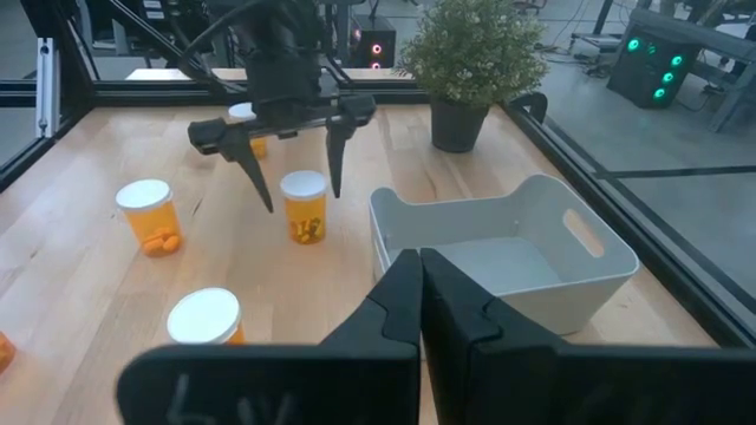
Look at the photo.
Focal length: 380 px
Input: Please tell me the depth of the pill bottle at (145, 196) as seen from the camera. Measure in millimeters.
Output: 353
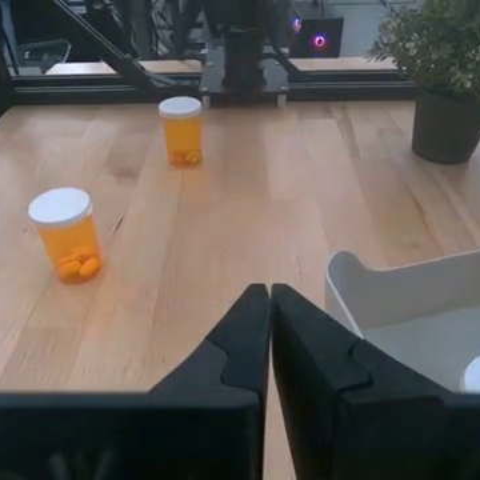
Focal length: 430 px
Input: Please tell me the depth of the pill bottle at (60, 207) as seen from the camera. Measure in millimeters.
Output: 324
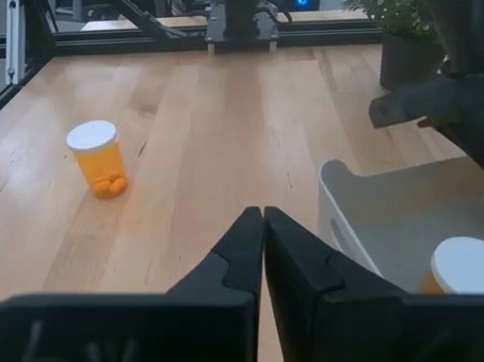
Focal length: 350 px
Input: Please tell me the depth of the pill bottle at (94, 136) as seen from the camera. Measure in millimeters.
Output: 315
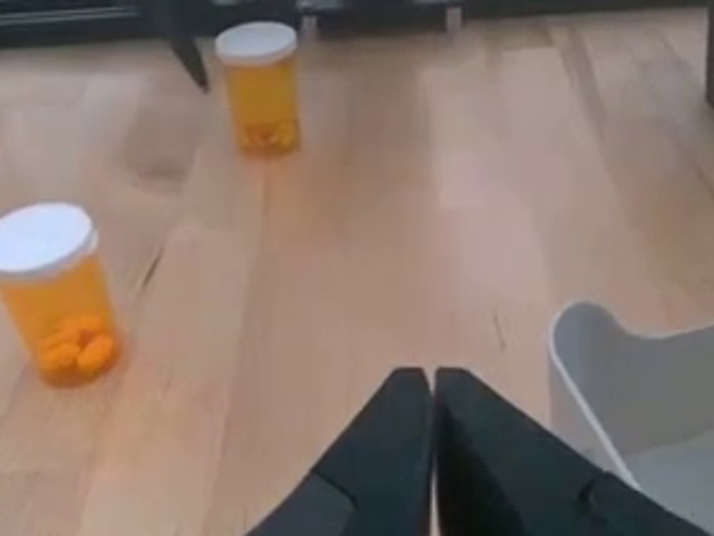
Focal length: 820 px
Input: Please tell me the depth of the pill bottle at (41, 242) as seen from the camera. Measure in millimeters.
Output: 319
